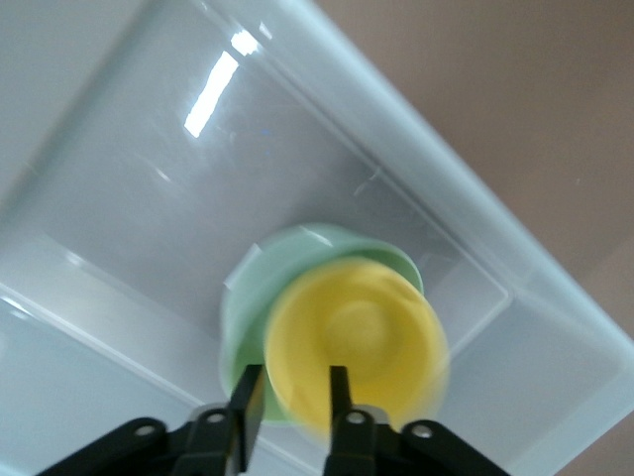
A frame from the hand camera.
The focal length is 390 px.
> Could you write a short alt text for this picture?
A black gripper reaches toward brightly coloured round containers in a translucent plastic bin.
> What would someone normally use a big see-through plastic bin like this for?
Storing or carrying things
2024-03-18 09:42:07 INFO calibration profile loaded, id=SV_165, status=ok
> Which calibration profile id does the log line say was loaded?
SV_165
> What's the range from the camera to the cup at (x=367, y=342)?
Approximately 18.1 centimetres.
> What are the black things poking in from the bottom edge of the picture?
Gripper fingers
